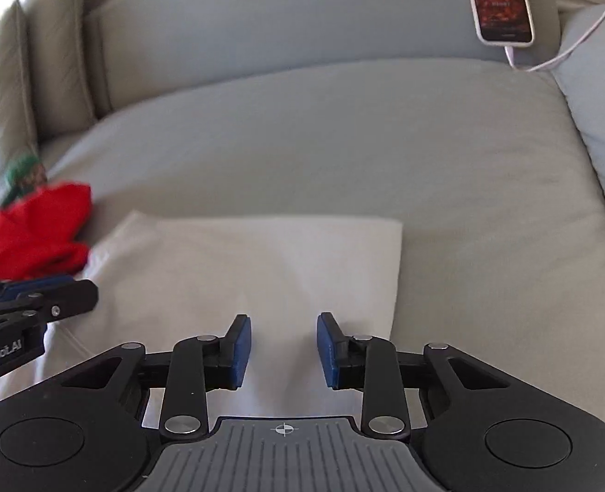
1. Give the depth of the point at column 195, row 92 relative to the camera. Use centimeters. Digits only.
50.4
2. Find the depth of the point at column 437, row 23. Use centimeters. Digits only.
37.4
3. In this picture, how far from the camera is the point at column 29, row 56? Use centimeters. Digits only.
52.9
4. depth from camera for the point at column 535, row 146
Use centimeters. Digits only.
24.3
